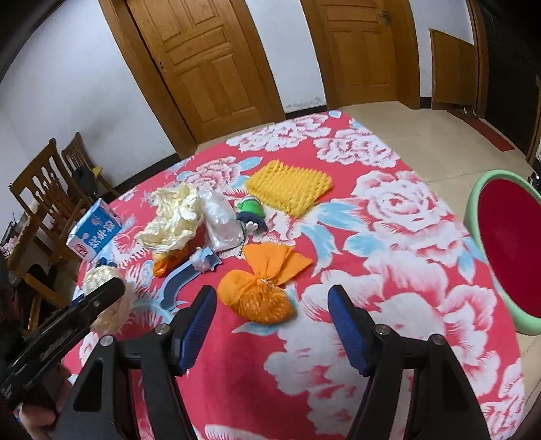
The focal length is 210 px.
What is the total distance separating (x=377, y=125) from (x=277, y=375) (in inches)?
66.29

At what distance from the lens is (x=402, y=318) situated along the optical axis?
0.375 ft

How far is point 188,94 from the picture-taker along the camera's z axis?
1.428 metres

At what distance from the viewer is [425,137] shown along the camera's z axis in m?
1.058

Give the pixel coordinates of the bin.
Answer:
[499,243]

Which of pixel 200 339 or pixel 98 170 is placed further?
pixel 98 170

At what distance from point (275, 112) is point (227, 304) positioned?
5.492 feet

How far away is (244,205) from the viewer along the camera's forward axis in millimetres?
198

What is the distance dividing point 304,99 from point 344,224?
161.0 centimetres

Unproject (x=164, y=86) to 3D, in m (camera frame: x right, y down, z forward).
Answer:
(-0.942, -1.311, 1.291)

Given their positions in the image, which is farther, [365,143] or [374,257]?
[365,143]

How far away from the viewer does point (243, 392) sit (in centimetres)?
11.5

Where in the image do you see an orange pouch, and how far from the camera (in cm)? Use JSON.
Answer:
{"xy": [261, 291], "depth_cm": 13.8}

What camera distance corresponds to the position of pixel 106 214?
0.270 m

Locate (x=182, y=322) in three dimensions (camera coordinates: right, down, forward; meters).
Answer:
(-0.040, 0.039, 0.082)

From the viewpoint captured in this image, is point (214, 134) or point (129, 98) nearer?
point (129, 98)

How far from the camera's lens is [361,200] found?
186 millimetres

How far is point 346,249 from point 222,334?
121mm

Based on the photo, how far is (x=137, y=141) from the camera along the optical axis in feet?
4.753
